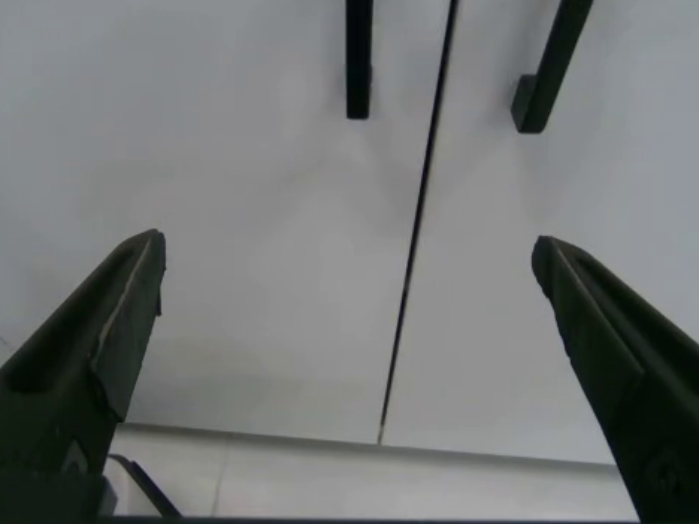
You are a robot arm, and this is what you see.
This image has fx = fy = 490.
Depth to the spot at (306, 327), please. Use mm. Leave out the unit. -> 398
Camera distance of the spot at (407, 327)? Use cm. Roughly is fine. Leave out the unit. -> 39
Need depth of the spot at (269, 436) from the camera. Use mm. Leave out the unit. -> 639
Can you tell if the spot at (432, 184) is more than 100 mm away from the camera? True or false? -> true
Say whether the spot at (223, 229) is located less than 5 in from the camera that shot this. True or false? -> false
